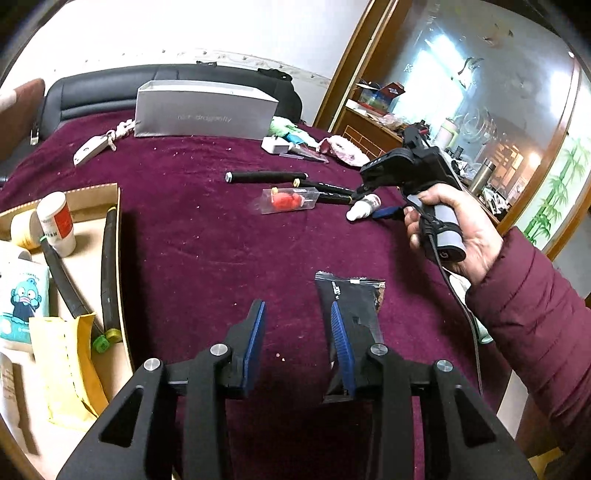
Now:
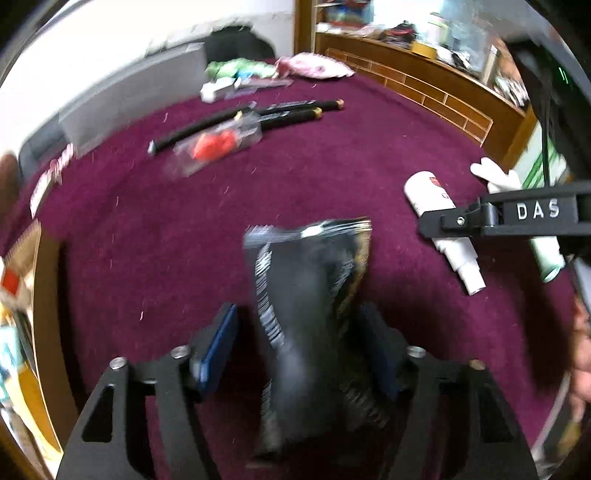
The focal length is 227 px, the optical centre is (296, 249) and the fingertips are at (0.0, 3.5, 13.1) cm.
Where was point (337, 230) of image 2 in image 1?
[368, 284]
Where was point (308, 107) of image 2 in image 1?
[346, 193]
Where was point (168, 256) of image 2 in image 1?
[250, 271]
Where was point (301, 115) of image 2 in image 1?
[341, 198]
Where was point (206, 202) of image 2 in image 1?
[278, 242]
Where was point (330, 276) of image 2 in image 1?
[364, 310]
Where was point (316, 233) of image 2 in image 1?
[357, 283]
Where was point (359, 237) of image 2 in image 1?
[379, 290]
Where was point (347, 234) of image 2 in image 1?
[373, 286]
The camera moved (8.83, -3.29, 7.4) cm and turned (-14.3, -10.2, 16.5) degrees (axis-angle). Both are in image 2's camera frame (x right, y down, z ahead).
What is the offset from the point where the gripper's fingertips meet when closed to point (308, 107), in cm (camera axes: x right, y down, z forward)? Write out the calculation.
Same point in image 1: (346, 193)
Lens distortion: noticeable, but triangulation still works here
Without the rotation = (346, 193) rotated by (14.3, 10.2, -16.5) degrees = (368, 102)
Disparity in x = 368 - 308 = 60 px
Pixels from centre = 368 - 296 = 72 px
Depth = (focal length * move right - pixels from centre * move ahead) / disparity = (227 * 8.83 - 72 * 7.4) / 60 = (2004.41 - 532.8) / 60 = 1471.61 / 60 = 24.5 cm
Right of the camera ≈ 1.5 cm
Down from the camera ≈ -17.9 cm
From the fingertips = (right, down, depth) - fingertips = (1.5, -17.9, 24.5) - (0.0, 3.5, 13.1) = (1.5, -21.4, 11.4) cm
Between the fingers? no
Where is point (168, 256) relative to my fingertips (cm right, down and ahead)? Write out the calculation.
Same point in image 1: (250, 271)
Lens distortion: too large to triangulate
Estimated depth ≈ 14.5 cm
Right of the camera ≈ -9.2 cm
Down from the camera ≈ 0.5 cm
From the fingertips = (right, down, depth) - fingertips = (-9.2, 0.5, 14.5) - (0.0, 3.5, 13.1) = (-9.2, -3.0, 1.4) cm
Between the fingers? no
